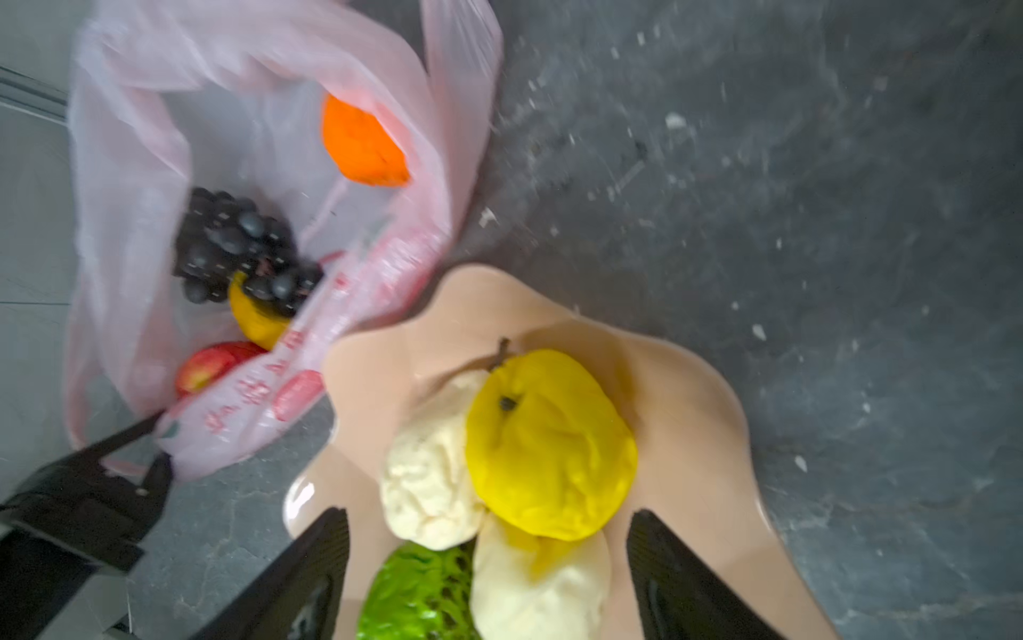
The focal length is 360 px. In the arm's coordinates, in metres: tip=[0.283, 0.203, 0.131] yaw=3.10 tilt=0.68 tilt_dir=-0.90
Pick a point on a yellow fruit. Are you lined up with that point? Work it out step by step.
Yellow fruit: pixel (549, 436)
Where the gripper would land if it went straight down: (532, 476)
Error right in the image ≈ 0.004 m
Error up in the image ≈ 0.012 m
Image right, in the arm's axes = (cos(yaw), sin(yaw)) = (cos(3.10), sin(3.10)) = (-0.999, 0.042)
Image up, in the arm's axes = (-sin(yaw), cos(yaw)) = (-0.042, -0.999)
Move = error right × image right + error up × image up = 0.004 × (-0.999, 0.042) + 0.012 × (-0.042, -0.999) = (-0.005, -0.012) m
New position = tip + move = (0.283, 0.203) + (-0.005, -0.012) = (0.278, 0.191) m
Distance to move = √((-0.005)² + (-0.012)²) = 0.013 m
Lined up (within 0.02 m)? 0.013 < 0.02, so yes
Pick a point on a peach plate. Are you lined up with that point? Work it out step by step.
Peach plate: pixel (676, 403)
Where the gripper would land if it went straight down: (532, 476)
Error right in the image ≈ 0.045 m
Error up in the image ≈ 0.022 m
Image right, in the arm's axes = (cos(yaw), sin(yaw)) = (cos(3.10), sin(3.10)) = (-0.999, 0.042)
Image up, in the arm's axes = (-sin(yaw), cos(yaw)) = (-0.042, -0.999)
Move = error right × image right + error up × image up = 0.045 × (-0.999, 0.042) + 0.022 × (-0.042, -0.999) = (-0.046, -0.020) m
New position = tip + move = (0.283, 0.203) + (-0.046, -0.020) = (0.237, 0.183) m
Distance to move = √((-0.046)² + (-0.020)²) = 0.050 m
Lined up (within 0.02 m)? 0.050 ≥ 0.02, so no
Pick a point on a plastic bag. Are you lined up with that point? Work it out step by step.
Plastic bag: pixel (157, 56)
Where the gripper would land if it went straight down: (532, 476)
Error right in the image ≈ -0.243 m
Error up in the image ≈ 0.211 m
Image right, in the arm's axes = (cos(yaw), sin(yaw)) = (cos(3.10), sin(3.10)) = (-0.999, 0.042)
Image up, in the arm's axes = (-sin(yaw), cos(yaw)) = (-0.042, -0.999)
Move = error right × image right + error up × image up = -0.243 × (-0.999, 0.042) + 0.211 × (-0.042, -0.999) = (0.234, -0.221) m
New position = tip + move = (0.283, 0.203) + (0.234, -0.221) = (0.517, -0.018) m
Distance to move = √(0.234² + (-0.221)²) = 0.322 m
Lined up (within 0.02 m)? 0.322 ≥ 0.02, so no
